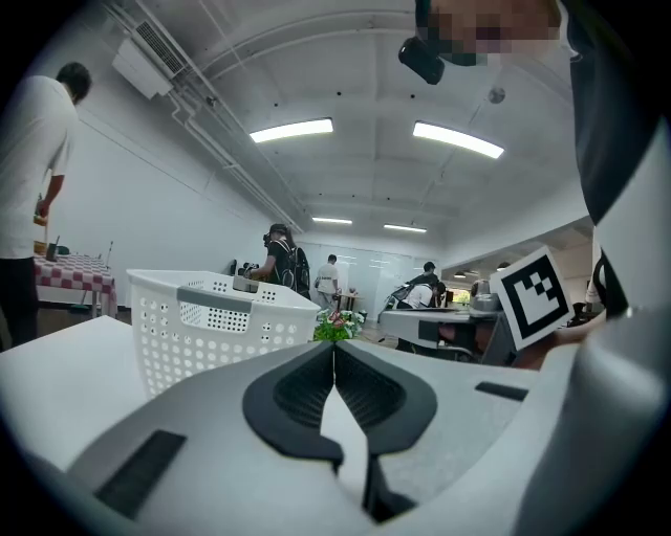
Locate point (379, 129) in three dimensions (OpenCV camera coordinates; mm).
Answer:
(782, -2353, 2192)

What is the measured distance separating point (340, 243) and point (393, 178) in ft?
8.97

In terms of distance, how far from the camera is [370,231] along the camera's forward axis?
5.36m

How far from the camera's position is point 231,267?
334.4 centimetres

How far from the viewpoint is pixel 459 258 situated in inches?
155.55

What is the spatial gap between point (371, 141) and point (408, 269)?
3.94m

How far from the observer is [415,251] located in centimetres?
503.2

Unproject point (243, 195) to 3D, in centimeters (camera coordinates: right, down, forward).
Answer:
(-216.1, -167.0, 332.5)

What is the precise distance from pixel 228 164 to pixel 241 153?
2.410ft

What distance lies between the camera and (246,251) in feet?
12.49

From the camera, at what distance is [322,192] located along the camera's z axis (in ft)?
15.09

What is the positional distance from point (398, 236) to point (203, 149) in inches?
224.78

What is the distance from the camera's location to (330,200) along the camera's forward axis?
482.7cm

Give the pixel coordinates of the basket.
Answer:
(215,326)

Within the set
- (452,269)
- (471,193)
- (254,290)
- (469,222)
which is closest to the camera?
(254,290)

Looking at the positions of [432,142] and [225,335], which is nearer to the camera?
[225,335]

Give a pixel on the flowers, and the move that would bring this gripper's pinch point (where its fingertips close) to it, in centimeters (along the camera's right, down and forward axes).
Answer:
(333,328), offset (-0.8, 11.4, 28.6)

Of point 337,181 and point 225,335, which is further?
point 337,181

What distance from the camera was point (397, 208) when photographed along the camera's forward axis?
14.654ft
